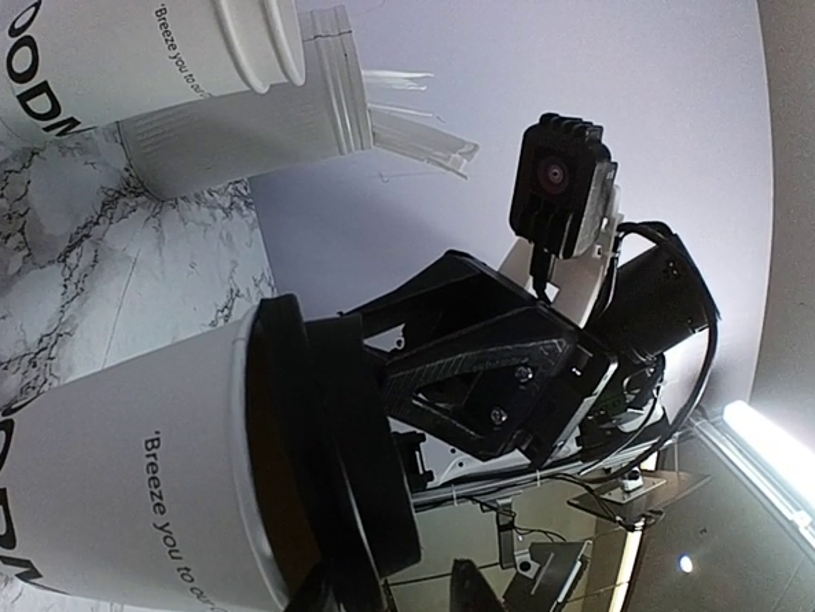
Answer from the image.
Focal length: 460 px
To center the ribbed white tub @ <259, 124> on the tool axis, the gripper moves 8 cm left and 10 cm up.
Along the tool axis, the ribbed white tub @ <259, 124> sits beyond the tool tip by 22 cm.
